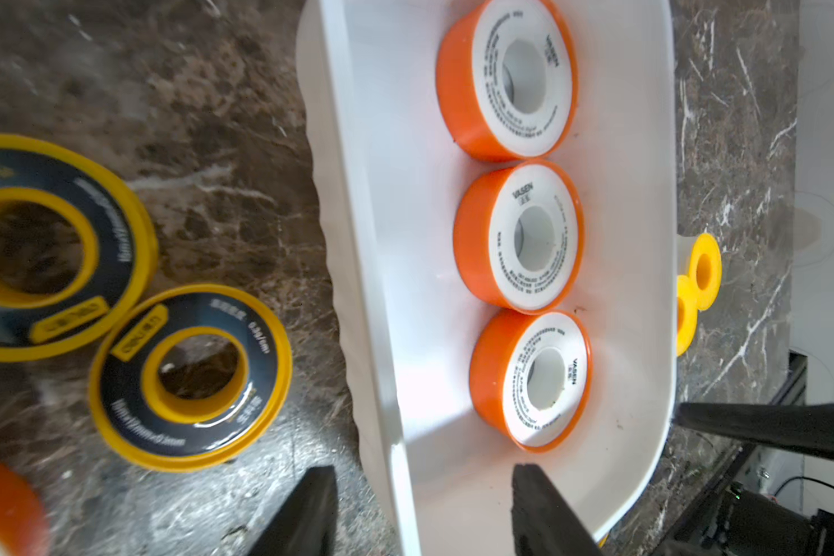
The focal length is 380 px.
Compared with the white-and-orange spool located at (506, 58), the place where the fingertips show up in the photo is lower.
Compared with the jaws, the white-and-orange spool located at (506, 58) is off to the right.
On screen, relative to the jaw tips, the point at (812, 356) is higher.
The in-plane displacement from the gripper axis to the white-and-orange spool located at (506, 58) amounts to 39 millimetres right and 91 millimetres up.
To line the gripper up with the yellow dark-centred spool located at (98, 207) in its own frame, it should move 90 millimetres left and 55 millimetres up.
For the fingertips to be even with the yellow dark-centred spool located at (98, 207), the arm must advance 39 millimetres.
